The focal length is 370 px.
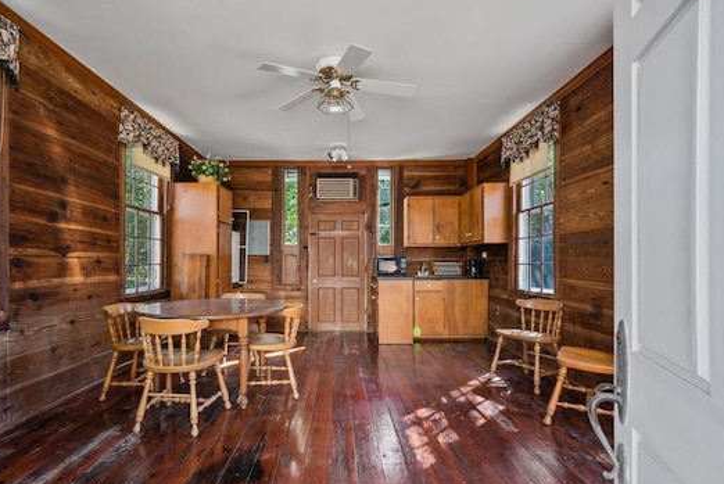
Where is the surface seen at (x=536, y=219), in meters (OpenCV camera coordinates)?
(1.88, -0.23, 4.27)

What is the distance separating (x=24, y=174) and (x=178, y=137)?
248cm

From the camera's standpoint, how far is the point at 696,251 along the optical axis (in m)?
0.60

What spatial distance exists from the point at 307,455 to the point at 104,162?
3.08m

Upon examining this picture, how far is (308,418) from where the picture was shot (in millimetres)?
2623

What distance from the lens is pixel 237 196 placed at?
230 inches

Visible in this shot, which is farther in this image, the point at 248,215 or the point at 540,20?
the point at 248,215

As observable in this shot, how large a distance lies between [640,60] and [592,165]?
2730 mm

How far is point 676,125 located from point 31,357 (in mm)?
3473

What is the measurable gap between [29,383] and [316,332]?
12.2ft

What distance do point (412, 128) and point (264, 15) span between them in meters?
2.50

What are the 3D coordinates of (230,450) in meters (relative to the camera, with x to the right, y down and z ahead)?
(-0.79, 1.24, 2.15)

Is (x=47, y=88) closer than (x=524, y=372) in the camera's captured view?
Yes

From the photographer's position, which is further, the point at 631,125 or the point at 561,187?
the point at 561,187

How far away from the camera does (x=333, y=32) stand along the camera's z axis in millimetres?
2594

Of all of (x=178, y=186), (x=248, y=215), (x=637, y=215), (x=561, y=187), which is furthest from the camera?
(x=248, y=215)

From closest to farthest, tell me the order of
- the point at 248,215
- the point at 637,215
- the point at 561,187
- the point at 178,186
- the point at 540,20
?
the point at 637,215 < the point at 540,20 < the point at 561,187 < the point at 178,186 < the point at 248,215

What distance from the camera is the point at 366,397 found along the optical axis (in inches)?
121

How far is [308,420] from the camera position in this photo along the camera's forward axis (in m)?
2.58

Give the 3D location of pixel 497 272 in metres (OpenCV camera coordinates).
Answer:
(1.76, 0.41, 5.10)

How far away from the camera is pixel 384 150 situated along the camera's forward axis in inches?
214

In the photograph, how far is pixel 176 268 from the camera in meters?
4.39

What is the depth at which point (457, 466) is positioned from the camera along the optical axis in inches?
82.0
